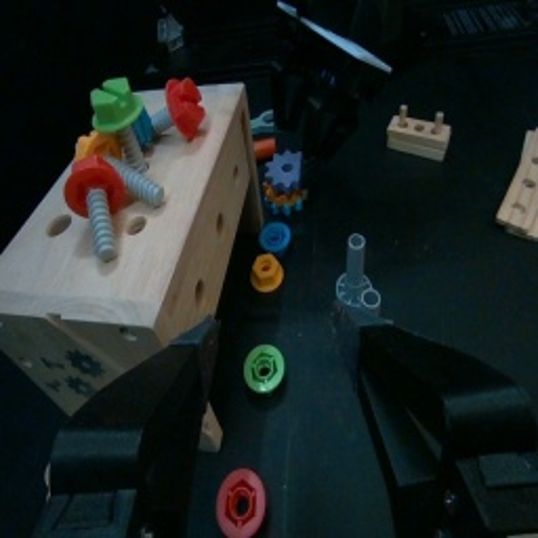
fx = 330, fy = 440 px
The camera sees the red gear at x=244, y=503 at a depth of 21.3 cm.
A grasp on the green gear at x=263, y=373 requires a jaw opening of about 3.1 cm.
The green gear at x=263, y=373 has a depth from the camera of 26.1 cm.
